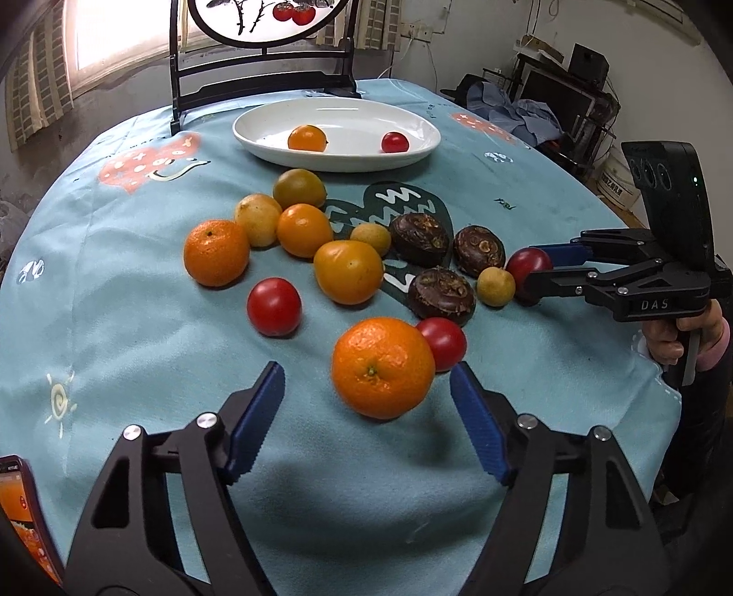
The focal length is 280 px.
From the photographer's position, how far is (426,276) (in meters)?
0.17

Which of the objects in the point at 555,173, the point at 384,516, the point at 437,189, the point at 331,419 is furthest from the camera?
the point at 555,173

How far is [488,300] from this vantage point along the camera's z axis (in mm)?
176

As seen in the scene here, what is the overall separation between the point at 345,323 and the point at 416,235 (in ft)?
0.25

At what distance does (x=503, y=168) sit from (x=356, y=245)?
298 millimetres

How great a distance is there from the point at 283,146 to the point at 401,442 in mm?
316

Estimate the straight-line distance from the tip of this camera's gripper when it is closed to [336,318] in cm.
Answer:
3.9

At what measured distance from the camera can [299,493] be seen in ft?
0.31

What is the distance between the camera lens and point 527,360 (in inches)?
6.13

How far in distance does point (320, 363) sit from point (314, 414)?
28mm

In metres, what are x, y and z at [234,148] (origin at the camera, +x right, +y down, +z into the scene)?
(-0.159, -0.171, 0.281)

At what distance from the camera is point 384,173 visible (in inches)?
10.96

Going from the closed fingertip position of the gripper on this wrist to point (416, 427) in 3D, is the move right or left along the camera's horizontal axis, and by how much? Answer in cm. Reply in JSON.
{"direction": "right", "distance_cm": 2.5}

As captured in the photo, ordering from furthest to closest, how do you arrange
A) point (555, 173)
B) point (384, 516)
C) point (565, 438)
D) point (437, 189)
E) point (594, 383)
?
1. point (555, 173)
2. point (437, 189)
3. point (594, 383)
4. point (384, 516)
5. point (565, 438)

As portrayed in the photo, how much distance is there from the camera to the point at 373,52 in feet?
2.91

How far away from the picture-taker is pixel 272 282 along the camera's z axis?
141mm

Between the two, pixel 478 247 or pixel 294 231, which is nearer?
pixel 294 231

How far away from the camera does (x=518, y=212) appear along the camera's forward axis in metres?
0.27

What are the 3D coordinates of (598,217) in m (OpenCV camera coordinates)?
(0.364, -0.114, 0.318)

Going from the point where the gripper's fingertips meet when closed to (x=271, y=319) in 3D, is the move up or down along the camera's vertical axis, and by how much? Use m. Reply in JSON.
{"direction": "up", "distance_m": 0.020}

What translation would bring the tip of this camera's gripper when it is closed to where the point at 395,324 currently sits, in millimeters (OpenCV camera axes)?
(12, -20, -13)

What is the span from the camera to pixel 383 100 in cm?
48.9

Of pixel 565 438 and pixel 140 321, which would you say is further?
pixel 140 321

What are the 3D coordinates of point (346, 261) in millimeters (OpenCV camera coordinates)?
(-11, -15, 149)

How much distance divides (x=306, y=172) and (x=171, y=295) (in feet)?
0.44

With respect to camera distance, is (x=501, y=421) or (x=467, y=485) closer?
(x=501, y=421)

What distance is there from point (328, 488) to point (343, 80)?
2.081ft
